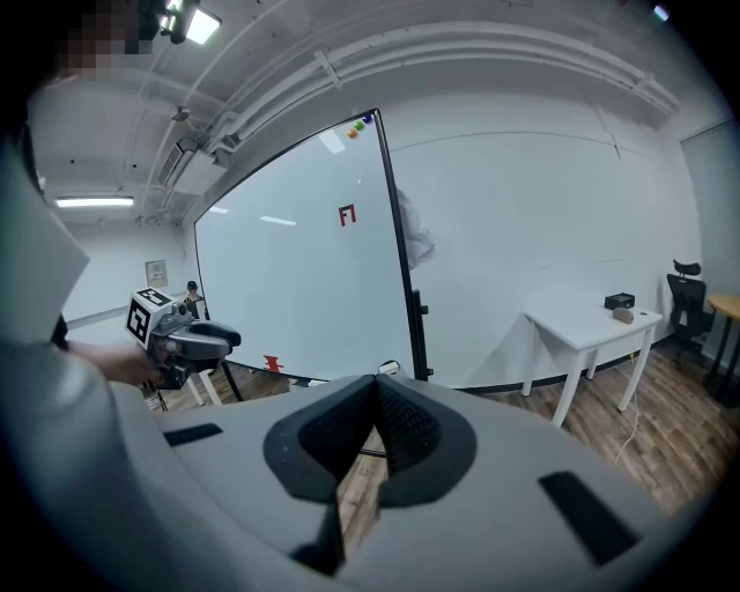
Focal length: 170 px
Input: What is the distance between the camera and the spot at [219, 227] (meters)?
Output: 0.69 m.
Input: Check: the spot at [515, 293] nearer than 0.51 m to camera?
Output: No.
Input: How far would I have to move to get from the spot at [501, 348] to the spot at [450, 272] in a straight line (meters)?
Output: 0.78 m.
